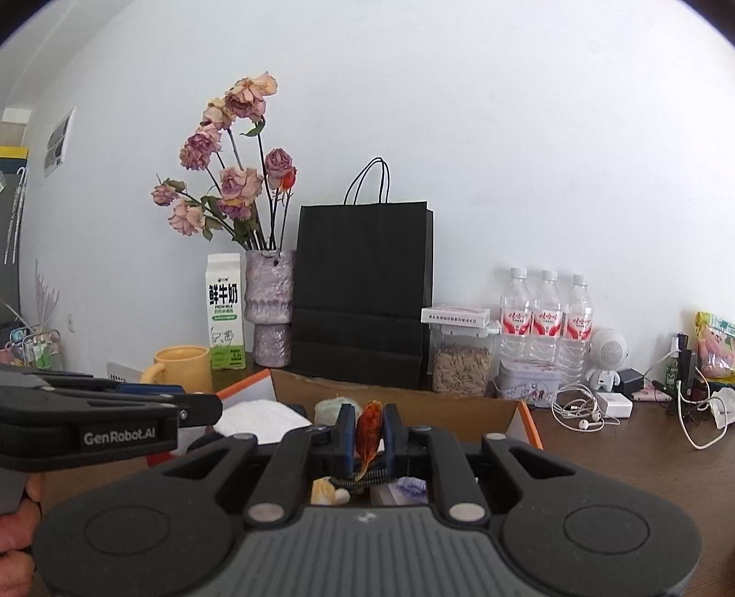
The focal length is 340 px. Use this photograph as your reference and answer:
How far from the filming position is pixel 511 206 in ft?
1.974

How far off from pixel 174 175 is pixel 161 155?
0.406ft

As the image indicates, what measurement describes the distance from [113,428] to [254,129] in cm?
54.1

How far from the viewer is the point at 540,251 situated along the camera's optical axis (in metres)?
0.599

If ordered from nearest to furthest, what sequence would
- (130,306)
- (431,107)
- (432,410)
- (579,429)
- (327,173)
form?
1. (432,410)
2. (579,429)
3. (431,107)
4. (327,173)
5. (130,306)

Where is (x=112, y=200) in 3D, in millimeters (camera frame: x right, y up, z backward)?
(-971, 496, -953)

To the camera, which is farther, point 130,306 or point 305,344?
point 130,306

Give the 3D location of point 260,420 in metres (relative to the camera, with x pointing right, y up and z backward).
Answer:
(-0.097, -0.079, -0.289)

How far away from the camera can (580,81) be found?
1.603ft

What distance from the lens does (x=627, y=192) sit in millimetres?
513

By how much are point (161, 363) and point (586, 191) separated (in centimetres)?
82.6

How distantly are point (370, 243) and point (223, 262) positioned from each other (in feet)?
0.986

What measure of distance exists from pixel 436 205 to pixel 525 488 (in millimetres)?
661

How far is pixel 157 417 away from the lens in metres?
0.103

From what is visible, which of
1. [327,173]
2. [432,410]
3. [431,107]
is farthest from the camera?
[327,173]

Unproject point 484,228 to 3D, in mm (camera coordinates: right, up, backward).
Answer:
(229, 203, -626)

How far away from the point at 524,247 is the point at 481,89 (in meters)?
0.361

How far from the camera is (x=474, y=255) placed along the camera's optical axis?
64.2 centimetres

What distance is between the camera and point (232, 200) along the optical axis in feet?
1.801

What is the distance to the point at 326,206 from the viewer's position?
615mm

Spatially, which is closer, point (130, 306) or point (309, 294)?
point (309, 294)

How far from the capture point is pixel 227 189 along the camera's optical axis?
21.18 inches
